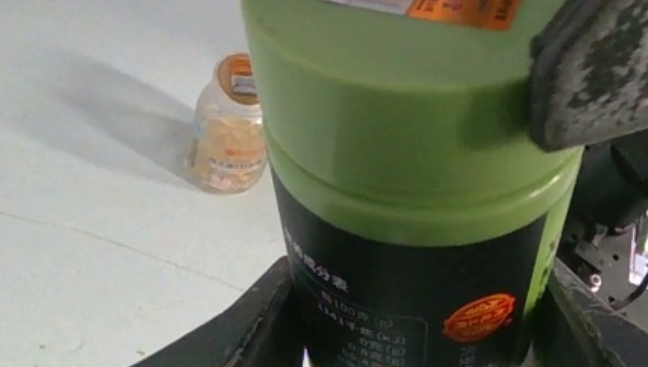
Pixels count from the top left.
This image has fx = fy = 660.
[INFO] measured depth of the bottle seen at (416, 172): 8.2 centimetres
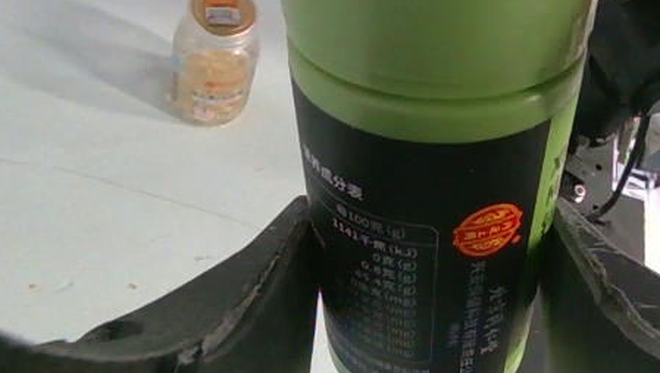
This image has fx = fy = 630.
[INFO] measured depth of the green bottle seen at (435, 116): 8.7 centimetres
